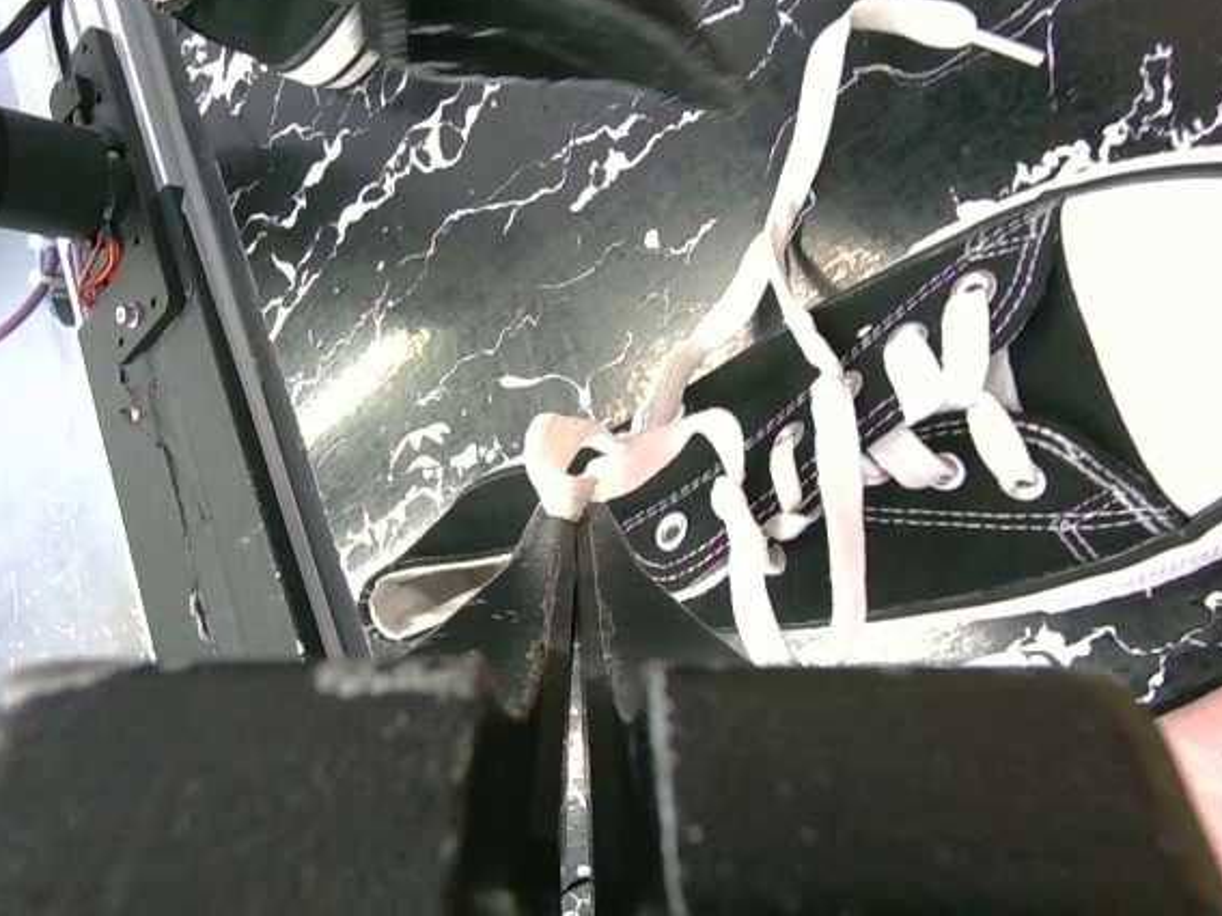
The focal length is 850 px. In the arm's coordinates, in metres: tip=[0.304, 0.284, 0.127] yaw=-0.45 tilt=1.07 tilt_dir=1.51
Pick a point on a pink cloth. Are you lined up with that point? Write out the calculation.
Pink cloth: at (1216, 738)
Spot straight below the gripper: (706, 506)
Offset right in the picture ≈ 0.093 m
Offset up in the picture ≈ -0.047 m
Picture right, in the arm's axes = (cos(yaw), sin(yaw)) = (cos(-0.45), sin(-0.45)) = (0.900, -0.435)
Picture up, in the arm's axes = (-sin(yaw), cos(yaw)) = (0.435, 0.900)
Move = offset right · picture right + offset up · picture up = 0.093 · (0.900, -0.435) + (-0.047) · (0.435, 0.900) = (0.063, -0.083) m
Goal = tip + move = (0.304, 0.284) + (0.063, -0.083) = (0.367, 0.201) m
Distance to move = √(0.063² + (-0.083)²) = 0.104 m
Lined up (within 0.02 m)? 0.104 ≥ 0.02, so no
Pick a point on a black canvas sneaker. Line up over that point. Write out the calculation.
Black canvas sneaker: at (1005, 429)
Spot straight below the gripper: (706, 506)
Offset right in the picture ≈ 0.059 m
Offset up in the picture ≈ 0.015 m
Picture right, in the arm's axes = (cos(yaw), sin(yaw)) = (cos(-0.45), sin(-0.45)) = (0.900, -0.435)
Picture up, in the arm's axes = (-sin(yaw), cos(yaw)) = (0.435, 0.900)
Move = offset right · picture right + offset up · picture up = 0.059 · (0.900, -0.435) + 0.015 · (0.435, 0.900) = (0.060, -0.012) m
Goal = tip + move = (0.304, 0.284) + (0.060, -0.012) = (0.364, 0.272) m
Distance to move = √(0.060² + (-0.012)²) = 0.061 m
Lined up before moving (within 0.02 m)? 0.061 ≥ 0.02, so no
